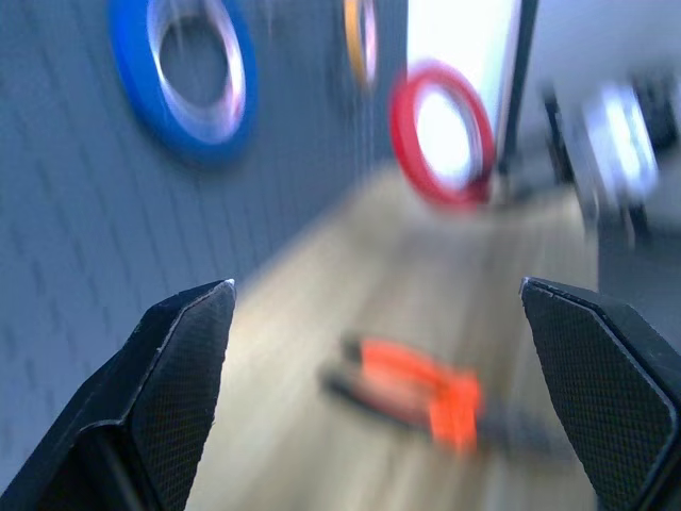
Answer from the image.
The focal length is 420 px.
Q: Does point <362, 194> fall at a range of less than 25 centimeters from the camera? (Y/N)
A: N.
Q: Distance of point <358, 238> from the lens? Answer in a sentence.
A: Point <358, 238> sits 48.2 centimeters from the camera.
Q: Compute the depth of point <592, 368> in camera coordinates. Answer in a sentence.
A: Along the camera's viewing axis, point <592, 368> is 7.4 centimeters out.
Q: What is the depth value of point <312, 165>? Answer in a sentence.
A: Point <312, 165> sits 45.0 centimeters from the camera.
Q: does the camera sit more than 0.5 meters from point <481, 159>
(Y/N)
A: N.
